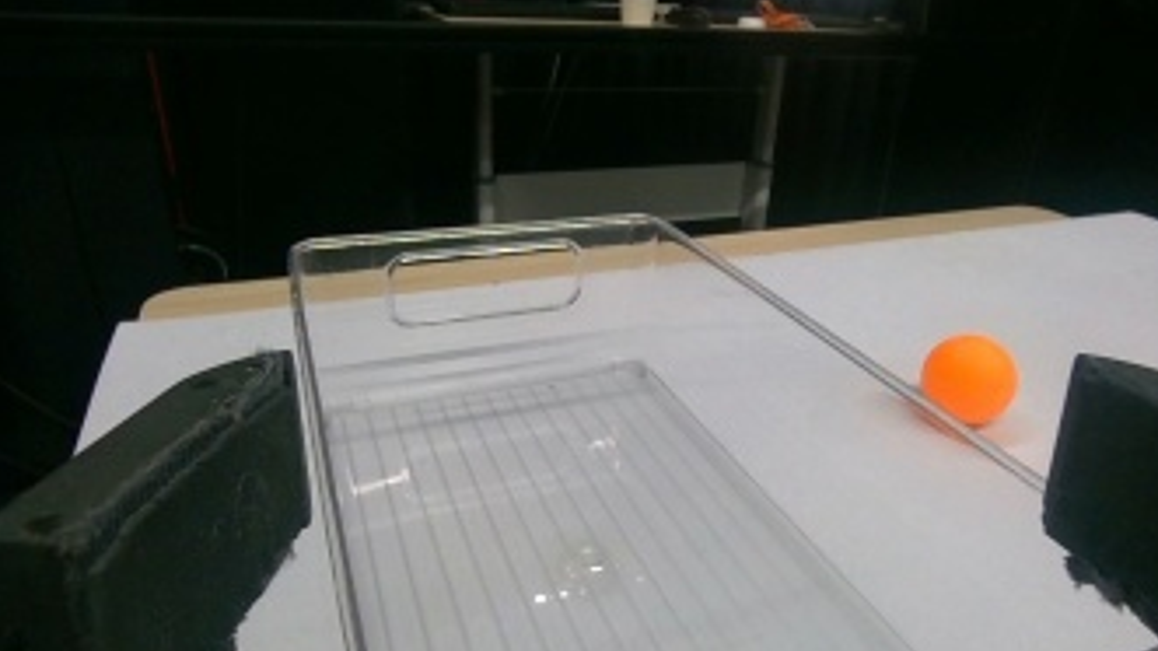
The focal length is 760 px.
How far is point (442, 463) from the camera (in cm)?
30.8
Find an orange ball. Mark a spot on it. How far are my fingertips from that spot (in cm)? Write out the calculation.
Where the fingertips would meet: pixel (673, 379), depth ~ 11.4 cm
Orange ball: pixel (970, 372), depth ~ 33.4 cm
Ahead = object depth - fingertip depth = 33.4 - 11.4 = 22.0 cm
Right of the fingertips ~ 15.0 cm
Down from the fingertips ~ 1.2 cm
Distance = sqrt(ahead**2 + right**2 + down**2) = sqrt(22.0**2 + 15.0**2 + 1.2**2) = 26.7 cm
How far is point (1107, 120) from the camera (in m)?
1.226
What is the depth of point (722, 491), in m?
0.299
